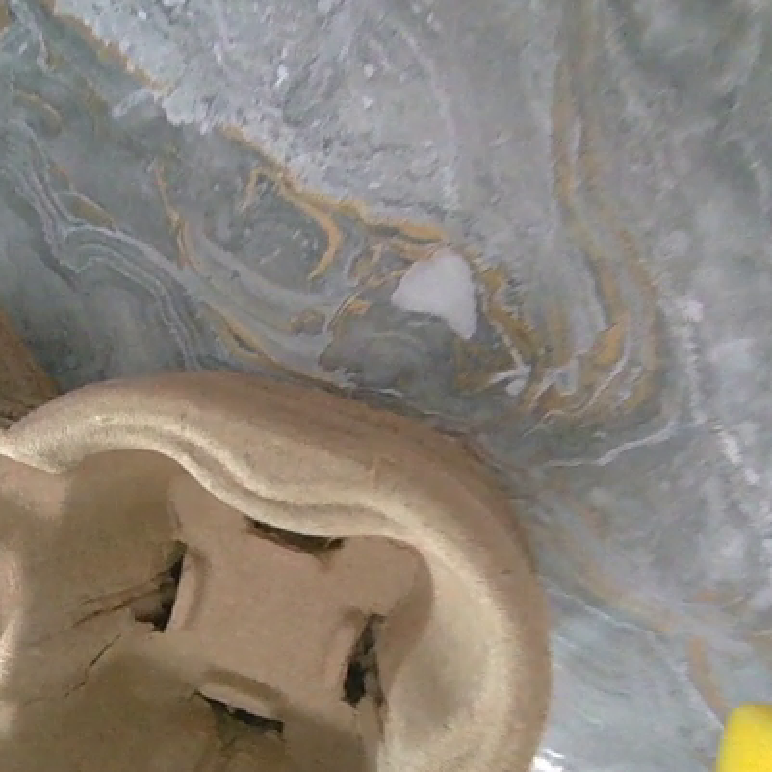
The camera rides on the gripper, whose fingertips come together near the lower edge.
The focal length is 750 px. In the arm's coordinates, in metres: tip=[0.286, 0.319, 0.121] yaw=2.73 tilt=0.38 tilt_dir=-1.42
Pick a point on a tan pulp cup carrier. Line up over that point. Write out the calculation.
Tan pulp cup carrier: at (226, 611)
Going straight down, the gripper lands at: (408, 601)
Error right in the image ≈ -0.041 m
Error up in the image ≈ -0.005 m
Image right, in the arm's axes = (cos(yaw), sin(yaw)) = (cos(2.73), sin(2.73)) = (-0.916, 0.400)
Image up, in the arm's axes = (-sin(yaw), cos(yaw)) = (-0.400, -0.916)
Move = error right × image right + error up × image up = -0.041 × (-0.916, 0.400) + (-0.005) × (-0.400, -0.916) = (0.040, -0.012) m
Goal = tip + move = (0.286, 0.319) + (0.040, -0.012) = (0.326, 0.307) m
Length of the move = √(0.040² + (-0.012)²) = 0.042 m
Lined up before the move (within 0.02 m)? 0.042 ≥ 0.02, so no
